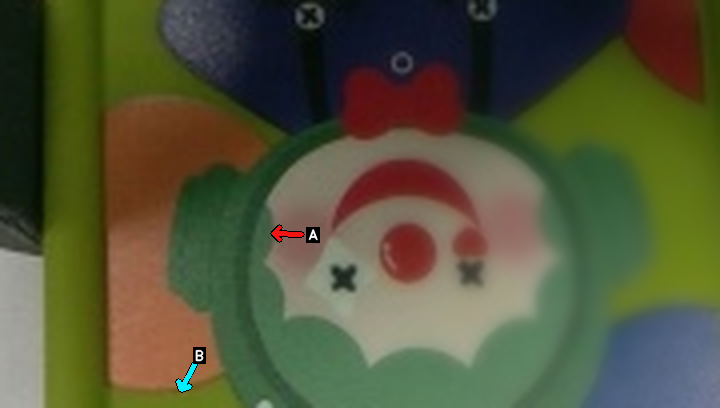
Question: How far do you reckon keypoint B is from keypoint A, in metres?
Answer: Best guess: 0.017 m.

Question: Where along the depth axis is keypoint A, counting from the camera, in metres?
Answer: Estimated at 0.083 m.

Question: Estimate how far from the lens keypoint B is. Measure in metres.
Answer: I'd estimate 0.082 m.

